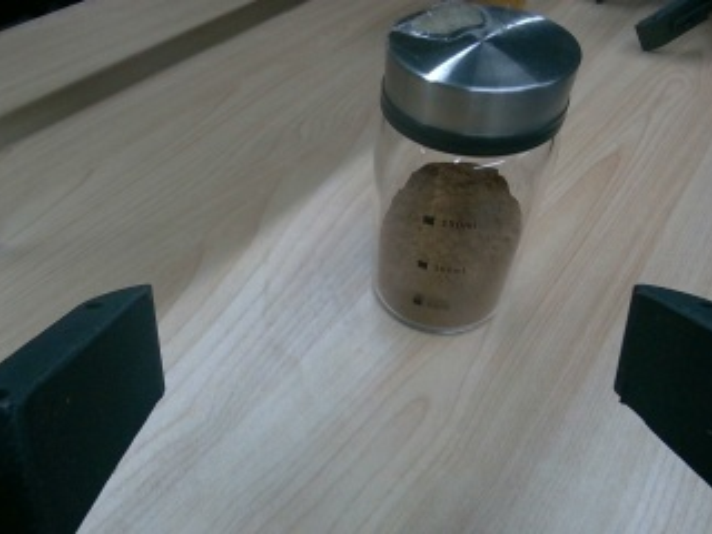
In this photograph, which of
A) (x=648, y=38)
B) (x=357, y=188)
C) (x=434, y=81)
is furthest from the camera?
(x=648, y=38)

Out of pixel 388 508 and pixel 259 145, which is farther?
pixel 259 145

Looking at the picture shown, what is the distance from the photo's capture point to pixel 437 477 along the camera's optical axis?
0.183 metres

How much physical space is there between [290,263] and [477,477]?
0.131 meters

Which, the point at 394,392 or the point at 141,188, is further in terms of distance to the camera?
the point at 141,188

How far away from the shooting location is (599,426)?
0.196 meters

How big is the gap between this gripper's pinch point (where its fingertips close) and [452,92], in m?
0.074

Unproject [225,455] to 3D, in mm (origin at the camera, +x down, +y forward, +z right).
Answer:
(73, 185, -51)

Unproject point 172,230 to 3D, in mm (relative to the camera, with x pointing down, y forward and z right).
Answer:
(-20, 266, -102)

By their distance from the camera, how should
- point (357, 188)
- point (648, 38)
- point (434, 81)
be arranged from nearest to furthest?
point (434, 81) → point (357, 188) → point (648, 38)

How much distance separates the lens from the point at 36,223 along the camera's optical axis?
0.890 feet

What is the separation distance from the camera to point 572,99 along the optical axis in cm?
35.5

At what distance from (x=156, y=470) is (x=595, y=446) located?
0.558 ft

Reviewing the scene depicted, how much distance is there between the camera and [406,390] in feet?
0.679

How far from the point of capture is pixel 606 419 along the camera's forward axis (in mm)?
198

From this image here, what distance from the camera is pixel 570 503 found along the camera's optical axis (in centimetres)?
17.7

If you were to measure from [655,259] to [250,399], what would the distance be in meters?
0.216

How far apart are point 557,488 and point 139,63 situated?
1.380ft

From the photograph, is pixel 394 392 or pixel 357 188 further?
pixel 357 188

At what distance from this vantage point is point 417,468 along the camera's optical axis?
0.608 feet

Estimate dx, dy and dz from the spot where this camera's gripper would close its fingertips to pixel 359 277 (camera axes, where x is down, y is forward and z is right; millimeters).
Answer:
(-3, 129, -6)

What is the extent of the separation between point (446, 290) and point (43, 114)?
0.328 metres

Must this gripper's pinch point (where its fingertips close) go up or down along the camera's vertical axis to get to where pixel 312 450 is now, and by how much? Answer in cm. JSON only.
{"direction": "down", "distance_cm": 6.4}

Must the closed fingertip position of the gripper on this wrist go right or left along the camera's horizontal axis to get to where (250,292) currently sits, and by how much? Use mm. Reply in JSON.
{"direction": "left", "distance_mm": 59}

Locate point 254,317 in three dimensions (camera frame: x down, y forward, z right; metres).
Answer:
(0.024, 0.227, -0.048)

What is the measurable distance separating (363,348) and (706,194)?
0.229 meters

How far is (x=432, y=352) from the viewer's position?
8.59 inches
